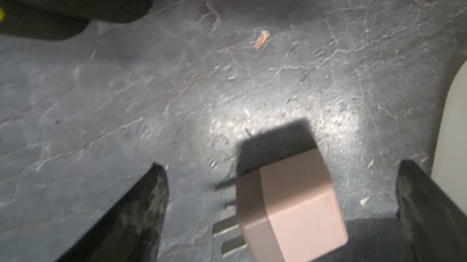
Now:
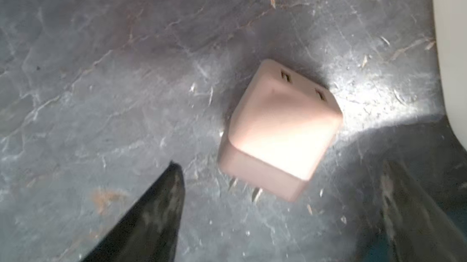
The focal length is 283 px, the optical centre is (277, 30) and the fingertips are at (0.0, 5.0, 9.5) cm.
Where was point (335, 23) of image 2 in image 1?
[356, 129]
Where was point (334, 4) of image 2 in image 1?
[359, 114]
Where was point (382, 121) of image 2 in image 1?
[371, 213]
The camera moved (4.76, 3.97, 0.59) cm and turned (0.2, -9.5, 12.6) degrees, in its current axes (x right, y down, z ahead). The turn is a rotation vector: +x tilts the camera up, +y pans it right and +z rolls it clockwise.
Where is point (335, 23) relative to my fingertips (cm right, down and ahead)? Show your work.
In image 1: (356, 129)
Lens distortion: small
Corrected for the turn = (356, 129) rotated by (-0.2, 9.5, -12.6) degrees = (431, 111)
Parallax in x = 431 - 335 = 96 px
Pixels from centre = 431 - 277 = 154 px
Depth = (focal length * move right - pixels from centre * move ahead) / parallax = (283 * 4.76 - 154 * 0.59) / 96 = (1347.08 - 90.86) / 96 = 1256.22 / 96 = 13.1 cm
Right of the camera = (x - centre x) * depth / focal length = (335 - 277) * 13.1 / 283 = 2.7 cm
Down from the camera = (y - centre y) * depth / focal length = (23 - 30) * 13.1 / 283 = -0.3 cm
Offset = (right, down, depth) - fingertips = (2.7, -0.3, 13.1) - (0.0, 5.0, 9.5) = (2.7, -5.3, 3.6) cm
If I closed now, would that point be between the fingertips? no
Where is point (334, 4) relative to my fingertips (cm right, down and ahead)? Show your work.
In image 1: (359, 114)
Lens distortion: small
Corrected for the turn = (359, 114) rotated by (-0.2, 9.5, -12.6) degrees = (431, 94)
Parallax in x = 431 - 334 = 97 px
Pixels from centre = 431 - 277 = 154 px
Depth = (focal length * move right - pixels from centre * move ahead) / parallax = (283 * 4.76 - 154 * 0.59) / 97 = (1347.08 - 90.86) / 97 = 1256.22 / 97 = 13.0 cm
Right of the camera = (x - centre x) * depth / focal length = (334 - 277) * 13.0 / 283 = 2.6 cm
Down from the camera = (y - centre y) * depth / focal length = (4 - 30) * 13.0 / 283 = -1.2 cm
Offset = (right, down, depth) - fingertips = (2.6, -1.2, 13.0) - (0.0, 5.0, 9.5) = (2.6, -6.2, 3.5) cm
If I closed now, would that point be between the fingertips? no
